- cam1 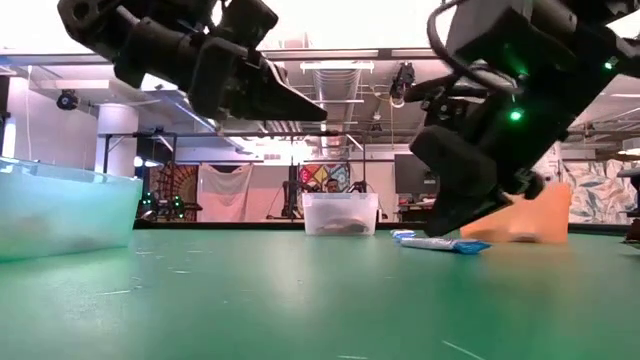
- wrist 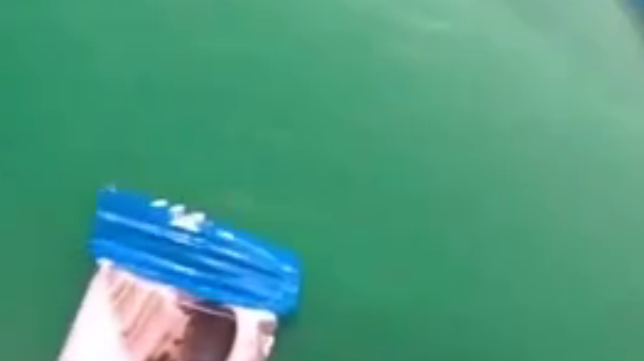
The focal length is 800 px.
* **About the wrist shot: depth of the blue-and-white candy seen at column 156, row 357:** 115 mm.
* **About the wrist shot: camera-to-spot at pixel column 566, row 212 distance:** 141 mm.
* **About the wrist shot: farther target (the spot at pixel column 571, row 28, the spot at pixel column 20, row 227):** The spot at pixel column 571, row 28.
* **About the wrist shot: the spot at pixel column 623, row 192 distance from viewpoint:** 145 mm.
